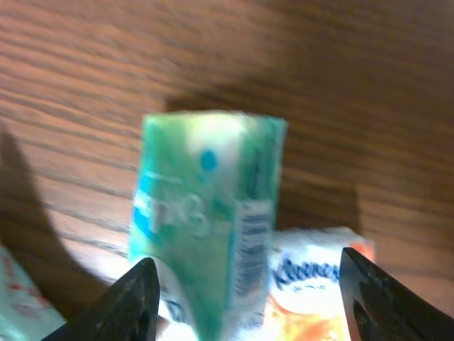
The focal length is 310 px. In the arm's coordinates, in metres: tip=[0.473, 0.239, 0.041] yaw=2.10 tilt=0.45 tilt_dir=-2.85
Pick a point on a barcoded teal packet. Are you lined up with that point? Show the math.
Barcoded teal packet: pixel (209, 170)
Going straight down, the gripper lands at: (240, 281)
Error right in the picture ≈ -0.010 m
Error up in the picture ≈ 0.035 m
Picture right, in the arm's axes = (cos(yaw), sin(yaw)) = (cos(2.10), sin(2.10)) = (-0.505, 0.863)
Picture up, in the arm's axes = (-sin(yaw), cos(yaw)) = (-0.863, -0.505)
Move = error right * picture right + error up * picture up = -0.010 * (-0.505, 0.863) + 0.035 * (-0.863, -0.505) = (-0.025, -0.026) m
Target = tip + move = (0.473, 0.239) + (-0.025, -0.026) = (0.448, 0.213) m
Distance to move = sqrt((-0.025)^2 + (-0.026)^2) = 0.036 m
Lined up (within 0.02 m)? 0.036 >= 0.02, so no
